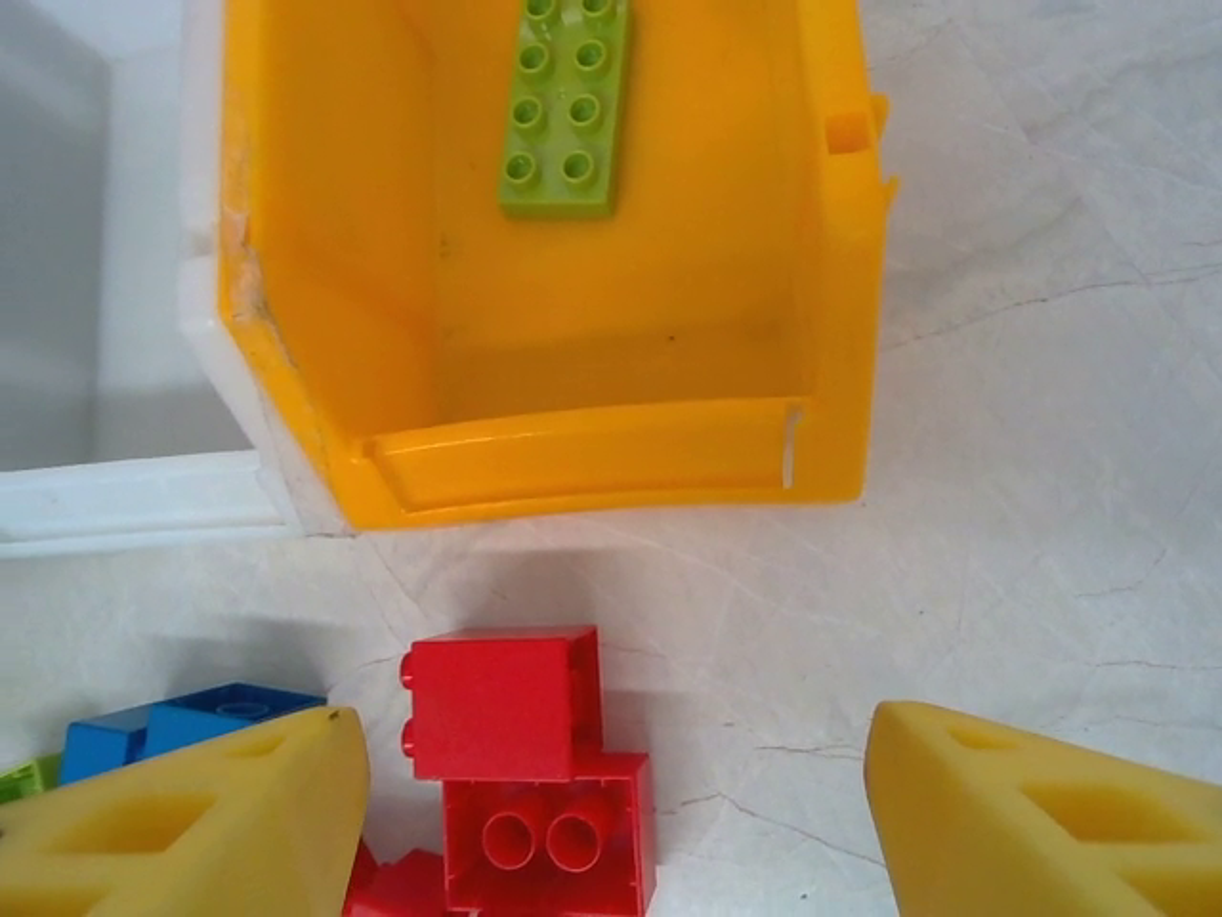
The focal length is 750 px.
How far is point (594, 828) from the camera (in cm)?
16.6
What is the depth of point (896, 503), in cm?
18.6
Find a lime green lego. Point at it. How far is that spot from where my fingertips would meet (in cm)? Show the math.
Where the fingertips would meet: pixel (614, 744), depth ≈ 9.3 cm
Lime green lego: pixel (564, 106), depth ≈ 20.5 cm
Forward = object depth − fingertip depth = 20.5 − 9.3 = 11.2 cm
Right of the fingertips ≈ -1.2 cm
Down from the fingertips ≈ -13.3 cm
Total distance = √(forward² + right² + down²) = √(11.2² + (-1.2)² + (-13.3)²) = 17.4 cm
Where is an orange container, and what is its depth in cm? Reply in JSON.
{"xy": [575, 449], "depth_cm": 16.5}
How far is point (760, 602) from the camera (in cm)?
19.0
